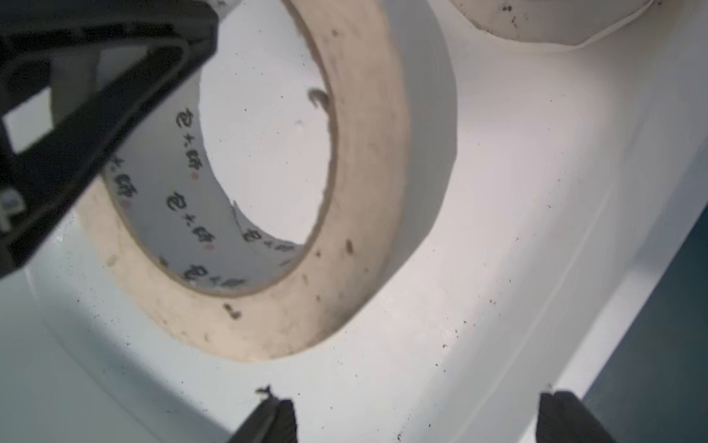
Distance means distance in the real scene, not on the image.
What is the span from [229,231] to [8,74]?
0.068 metres

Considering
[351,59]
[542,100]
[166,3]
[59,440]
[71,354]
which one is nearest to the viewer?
[351,59]

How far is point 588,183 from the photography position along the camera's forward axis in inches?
8.09

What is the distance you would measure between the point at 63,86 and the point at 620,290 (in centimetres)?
17.0

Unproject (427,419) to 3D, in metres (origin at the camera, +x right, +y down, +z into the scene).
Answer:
(0.044, 0.106, 0.257)

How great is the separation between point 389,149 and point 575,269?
0.553 feet

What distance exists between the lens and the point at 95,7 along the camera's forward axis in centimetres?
9.6

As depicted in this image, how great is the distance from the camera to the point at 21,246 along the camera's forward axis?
10.2 centimetres

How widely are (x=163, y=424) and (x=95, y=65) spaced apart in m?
0.257

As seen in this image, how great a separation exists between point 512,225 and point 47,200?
19.2 centimetres

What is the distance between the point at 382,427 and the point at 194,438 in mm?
127

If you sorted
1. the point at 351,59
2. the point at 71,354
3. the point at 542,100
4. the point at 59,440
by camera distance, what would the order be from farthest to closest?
the point at 71,354
the point at 59,440
the point at 542,100
the point at 351,59

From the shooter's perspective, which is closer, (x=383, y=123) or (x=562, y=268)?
(x=383, y=123)

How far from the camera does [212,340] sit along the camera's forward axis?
12.2 centimetres

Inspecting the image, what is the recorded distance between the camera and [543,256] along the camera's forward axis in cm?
22.0

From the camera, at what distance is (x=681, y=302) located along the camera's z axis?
7.93 inches

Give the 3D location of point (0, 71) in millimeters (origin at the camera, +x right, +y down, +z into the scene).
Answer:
(-64, -26, 87)

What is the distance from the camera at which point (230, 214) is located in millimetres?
151

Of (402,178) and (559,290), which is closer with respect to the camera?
(402,178)

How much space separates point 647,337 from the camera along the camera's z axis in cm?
21.0

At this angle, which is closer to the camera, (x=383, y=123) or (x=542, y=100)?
(x=383, y=123)

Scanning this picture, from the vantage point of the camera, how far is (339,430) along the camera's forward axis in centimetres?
28.1

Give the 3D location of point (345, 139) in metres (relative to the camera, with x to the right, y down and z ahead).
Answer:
(-0.001, -0.016, 0.092)
